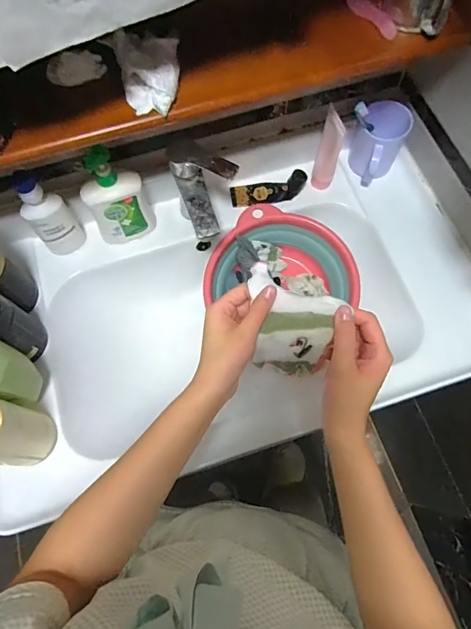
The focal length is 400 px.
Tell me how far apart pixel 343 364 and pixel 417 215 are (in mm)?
484

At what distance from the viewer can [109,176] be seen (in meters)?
0.612

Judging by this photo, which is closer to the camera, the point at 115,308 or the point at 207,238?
the point at 207,238

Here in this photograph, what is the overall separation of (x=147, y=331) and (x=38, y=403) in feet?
0.869

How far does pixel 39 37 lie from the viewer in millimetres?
326

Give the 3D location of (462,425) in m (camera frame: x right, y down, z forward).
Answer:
(0.583, 0.287, 1.025)

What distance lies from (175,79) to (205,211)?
7.82 inches

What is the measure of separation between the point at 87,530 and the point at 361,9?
671mm

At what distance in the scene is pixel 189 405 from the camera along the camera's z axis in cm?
35.9

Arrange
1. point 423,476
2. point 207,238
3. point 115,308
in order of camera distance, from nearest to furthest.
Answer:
point 207,238
point 115,308
point 423,476

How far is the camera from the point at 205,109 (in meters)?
0.487

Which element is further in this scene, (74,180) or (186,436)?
(74,180)

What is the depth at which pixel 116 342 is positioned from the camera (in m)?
0.800

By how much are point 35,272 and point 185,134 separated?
0.360m

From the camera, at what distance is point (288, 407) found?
59.8 centimetres

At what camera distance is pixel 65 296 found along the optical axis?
27.88 inches

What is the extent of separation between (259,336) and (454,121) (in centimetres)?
52.0

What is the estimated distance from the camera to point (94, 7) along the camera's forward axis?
330 millimetres

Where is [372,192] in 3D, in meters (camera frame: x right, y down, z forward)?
(0.255, -0.227, 0.750)

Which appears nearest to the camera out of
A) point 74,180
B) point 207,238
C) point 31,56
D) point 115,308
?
point 31,56

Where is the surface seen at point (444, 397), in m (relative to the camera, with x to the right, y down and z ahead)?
(0.567, 0.227, 1.085)

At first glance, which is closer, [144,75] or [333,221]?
[144,75]

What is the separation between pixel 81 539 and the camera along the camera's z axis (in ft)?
1.076
